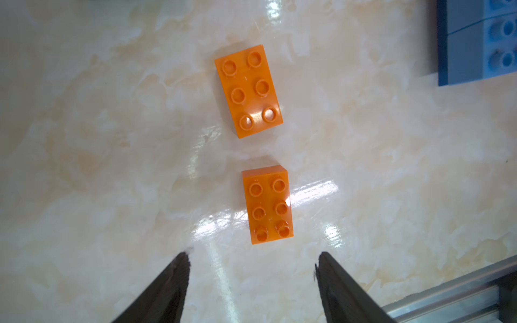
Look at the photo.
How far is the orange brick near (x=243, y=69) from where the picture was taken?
0.113 m

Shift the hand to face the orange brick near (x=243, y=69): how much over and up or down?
0.008 m left; 0.083 m up

